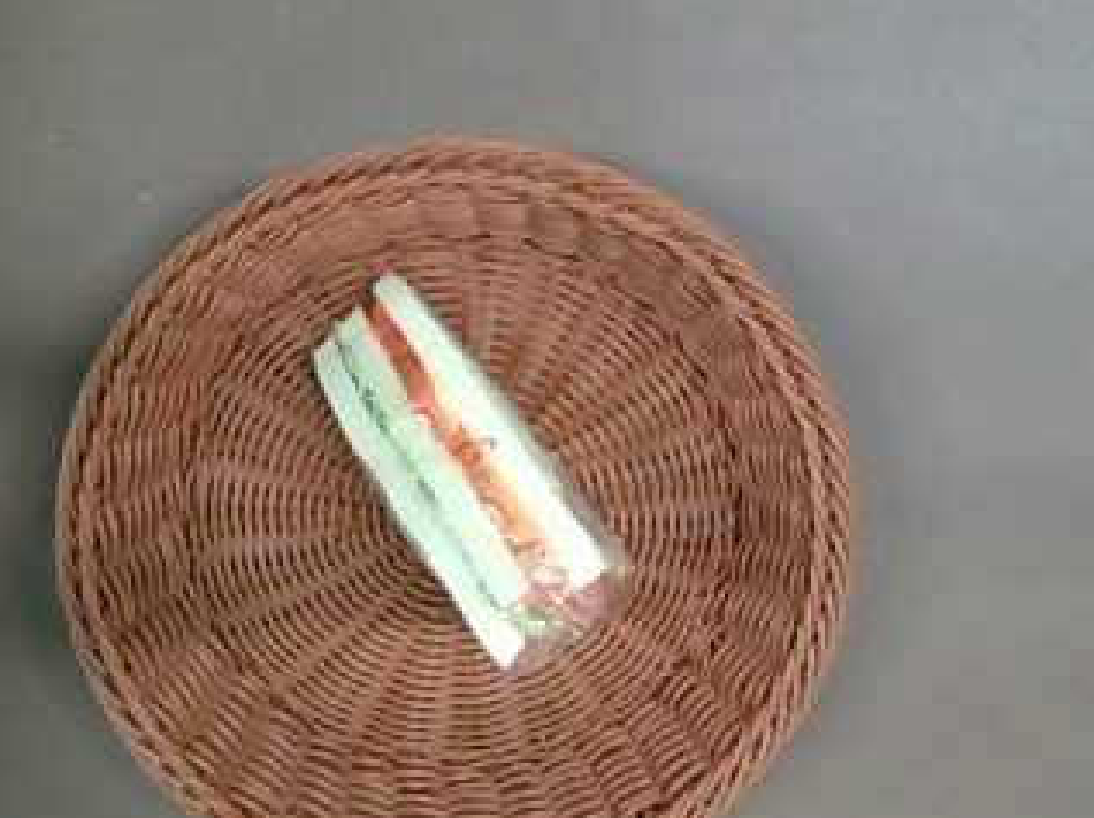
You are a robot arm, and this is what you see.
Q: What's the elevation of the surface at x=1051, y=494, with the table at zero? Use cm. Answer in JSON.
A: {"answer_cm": 0.0}
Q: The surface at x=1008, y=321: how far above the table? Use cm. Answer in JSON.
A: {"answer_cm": 0.0}
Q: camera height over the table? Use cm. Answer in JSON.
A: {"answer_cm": 53.3}
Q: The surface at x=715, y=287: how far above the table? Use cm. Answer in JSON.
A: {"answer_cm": 5.8}
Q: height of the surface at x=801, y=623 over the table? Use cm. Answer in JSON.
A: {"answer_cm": 5.2}
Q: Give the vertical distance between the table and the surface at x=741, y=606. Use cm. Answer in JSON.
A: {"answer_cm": 2.3}
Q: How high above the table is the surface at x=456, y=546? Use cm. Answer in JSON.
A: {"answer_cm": 10.7}
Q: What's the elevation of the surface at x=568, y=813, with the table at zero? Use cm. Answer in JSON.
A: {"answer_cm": 3.6}
